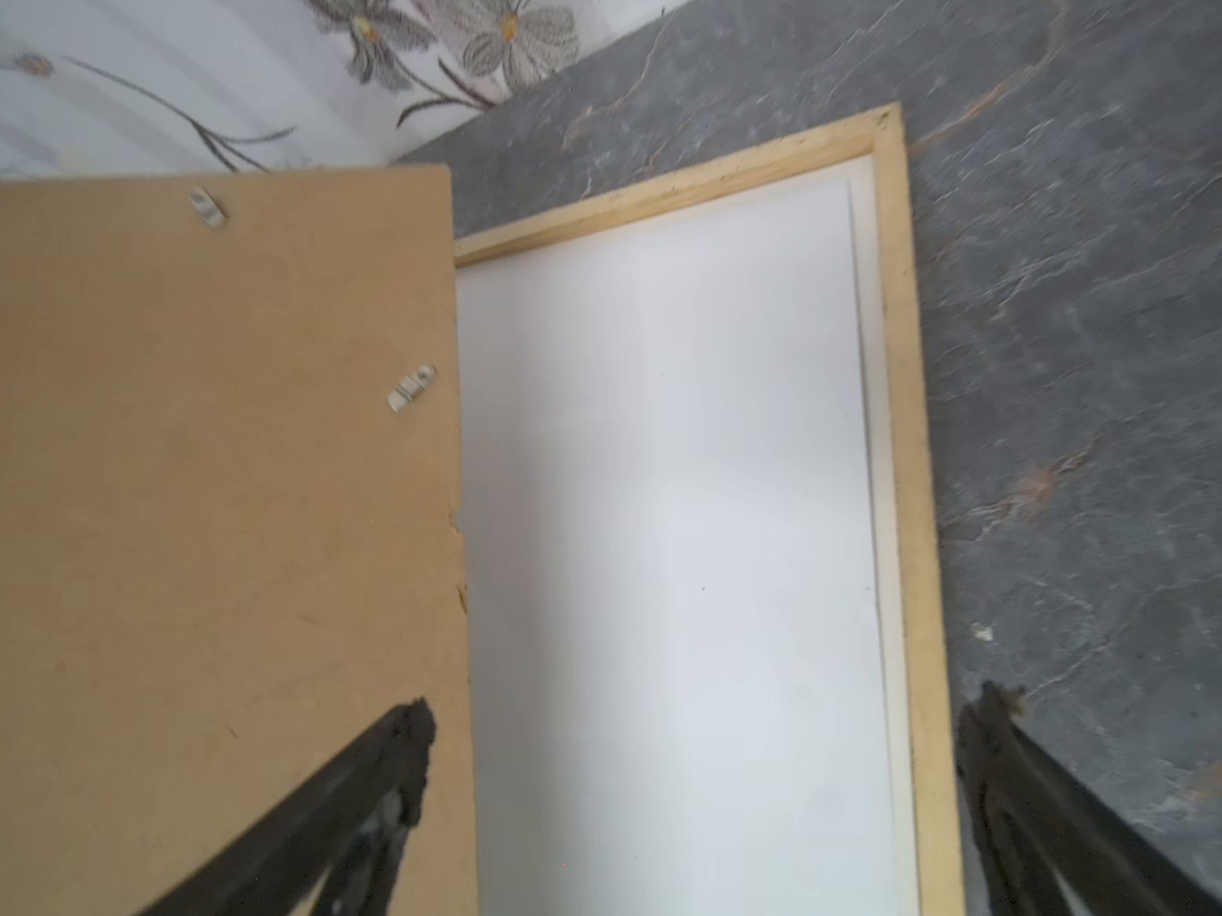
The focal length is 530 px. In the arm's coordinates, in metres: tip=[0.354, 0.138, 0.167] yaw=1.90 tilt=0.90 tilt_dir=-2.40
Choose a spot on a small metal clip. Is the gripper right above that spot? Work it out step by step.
Small metal clip: at (423, 377)
Spot straight below the gripper: (846, 674)
Offset right in the image ≈ -0.140 m
Offset up in the image ≈ 0.110 m
Image right, in the arm's axes = (cos(yaw), sin(yaw)) = (cos(1.90), sin(1.90)) = (-0.323, 0.946)
Image up, in the arm's axes = (-sin(yaw), cos(yaw)) = (-0.946, -0.323)
Move = offset right · image right + offset up · image up = -0.140 · (-0.323, 0.946) + 0.110 · (-0.946, -0.323) = (-0.059, -0.168) m
New position = tip + move = (0.354, 0.138) + (-0.059, -0.168) = (0.295, -0.030) m
Distance to move = √((-0.059)² + (-0.168)²) = 0.178 m
Lined up (within 0.02 m)? 0.178 ≥ 0.02, so no
